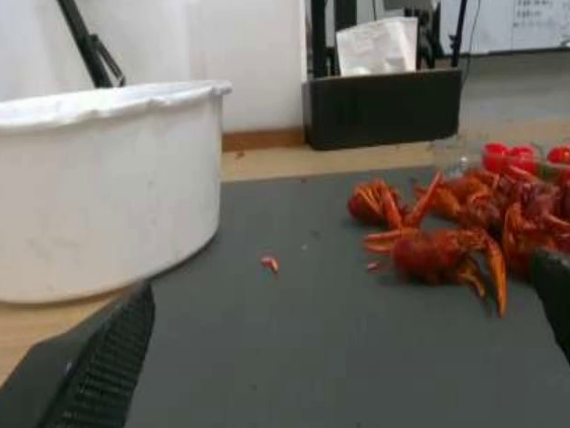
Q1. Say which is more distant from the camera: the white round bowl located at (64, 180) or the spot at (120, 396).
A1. The white round bowl located at (64, 180)

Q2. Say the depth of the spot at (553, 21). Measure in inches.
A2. 96.2 in

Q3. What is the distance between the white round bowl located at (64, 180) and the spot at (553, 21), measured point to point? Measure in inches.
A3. 110.6 in

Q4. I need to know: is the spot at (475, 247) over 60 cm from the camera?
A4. No

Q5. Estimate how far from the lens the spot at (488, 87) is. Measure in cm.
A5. 270.1 cm

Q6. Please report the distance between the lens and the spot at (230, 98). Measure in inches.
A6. 28.4 in

